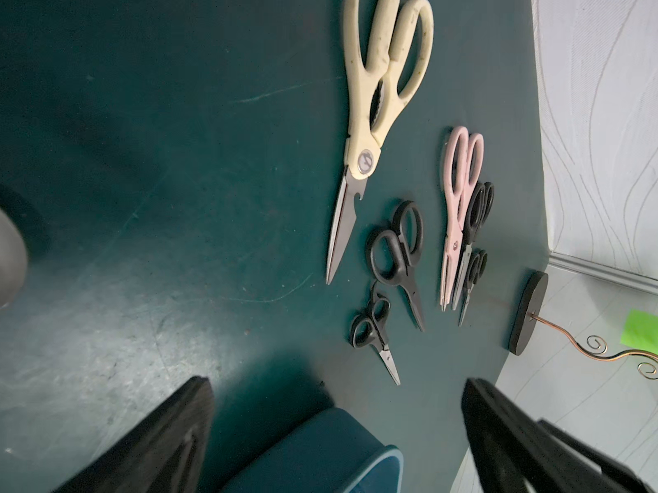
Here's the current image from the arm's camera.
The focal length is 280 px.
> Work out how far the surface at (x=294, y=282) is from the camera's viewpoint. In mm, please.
approx. 187 mm
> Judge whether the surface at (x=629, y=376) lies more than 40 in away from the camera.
no
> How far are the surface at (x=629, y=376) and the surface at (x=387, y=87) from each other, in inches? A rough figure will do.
approx. 34 in
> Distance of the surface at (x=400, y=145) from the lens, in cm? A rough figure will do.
approx. 22 cm
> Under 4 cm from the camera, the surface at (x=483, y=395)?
no
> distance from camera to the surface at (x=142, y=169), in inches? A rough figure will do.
approx. 5 in
